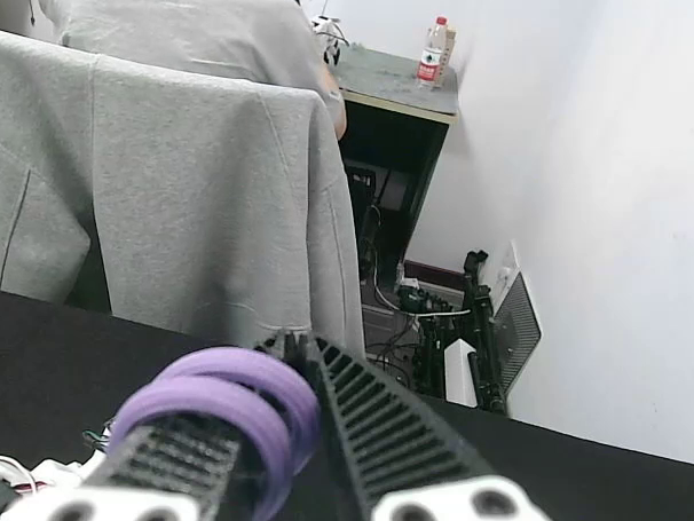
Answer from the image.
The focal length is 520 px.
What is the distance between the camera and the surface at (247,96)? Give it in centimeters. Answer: About 58.0cm from the camera.
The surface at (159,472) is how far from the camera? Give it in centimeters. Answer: The camera is 8.6cm from the surface at (159,472).
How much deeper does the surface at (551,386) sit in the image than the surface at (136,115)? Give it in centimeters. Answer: 53.4cm more distance.
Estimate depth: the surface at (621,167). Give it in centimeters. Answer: That's 106.7cm.
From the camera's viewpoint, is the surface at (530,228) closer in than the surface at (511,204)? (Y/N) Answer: Y
